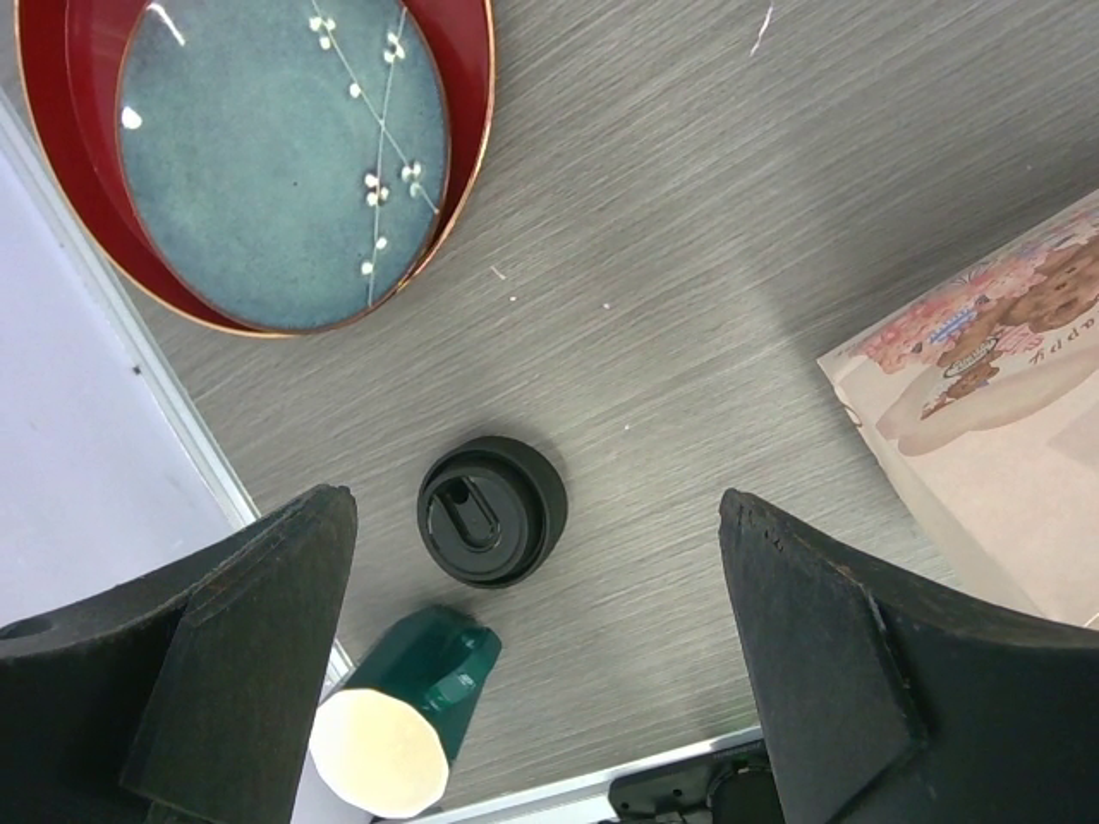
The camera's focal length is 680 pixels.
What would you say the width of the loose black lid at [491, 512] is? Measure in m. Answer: 0.091 m
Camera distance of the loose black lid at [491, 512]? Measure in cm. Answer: 39.3 cm
